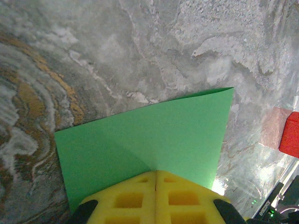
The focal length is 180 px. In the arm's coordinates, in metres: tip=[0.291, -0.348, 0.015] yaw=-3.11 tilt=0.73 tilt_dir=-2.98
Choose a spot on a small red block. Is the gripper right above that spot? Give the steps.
Small red block: at (290, 134)
Spot straight below the gripper: (153, 180)
Error right in the image: about 0.258 m
Error up in the image: about -0.060 m (measured in the arm's xy plane; from this camera angle, the point appears above the landing spot)
Image right, in the arm's axes = (cos(yaw), sin(yaw)) = (cos(-3.11), sin(-3.11)) = (-1.000, -0.032)
Image up, in the arm's axes = (-sin(yaw), cos(yaw)) = (0.032, -1.000)
Move = error right * image right + error up * image up = 0.258 * (-1.000, -0.032) + (-0.060) * (0.032, -1.000) = (-0.260, 0.052) m
Goal = tip + move = (0.291, -0.348) + (-0.260, 0.052) = (0.031, -0.296) m
Distance to move = sqrt((-0.260)^2 + 0.052^2) = 0.265 m
Lined up (within 0.02 m)? 0.265 >= 0.02, so no
